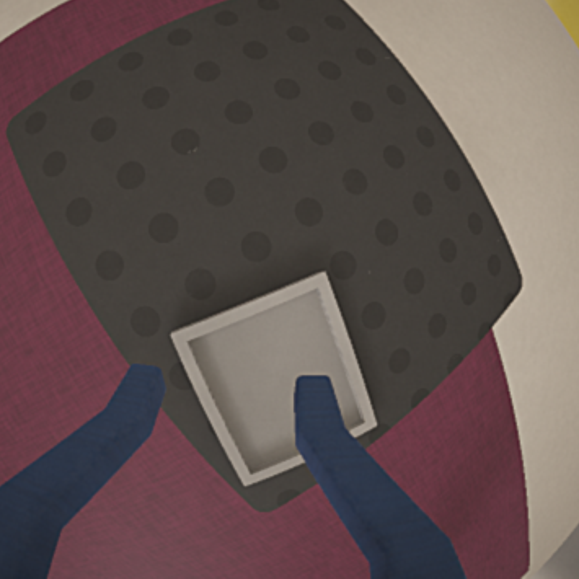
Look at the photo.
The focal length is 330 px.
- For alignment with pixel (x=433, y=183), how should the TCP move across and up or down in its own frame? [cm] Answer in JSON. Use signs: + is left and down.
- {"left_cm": -13.2, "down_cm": -2.2}
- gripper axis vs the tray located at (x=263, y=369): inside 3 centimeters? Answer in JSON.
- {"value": false}
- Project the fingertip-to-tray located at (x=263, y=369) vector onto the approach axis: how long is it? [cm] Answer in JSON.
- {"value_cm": 7.7}
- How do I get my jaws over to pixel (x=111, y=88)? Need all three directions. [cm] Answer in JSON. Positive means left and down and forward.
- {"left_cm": 9.8, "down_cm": -8.8, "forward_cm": 15.5}
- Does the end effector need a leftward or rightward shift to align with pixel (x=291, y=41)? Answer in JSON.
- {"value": "right"}
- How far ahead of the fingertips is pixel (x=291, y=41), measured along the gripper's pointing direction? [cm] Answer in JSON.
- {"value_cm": 20.1}
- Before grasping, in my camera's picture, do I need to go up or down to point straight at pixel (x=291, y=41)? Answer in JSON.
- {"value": "up"}
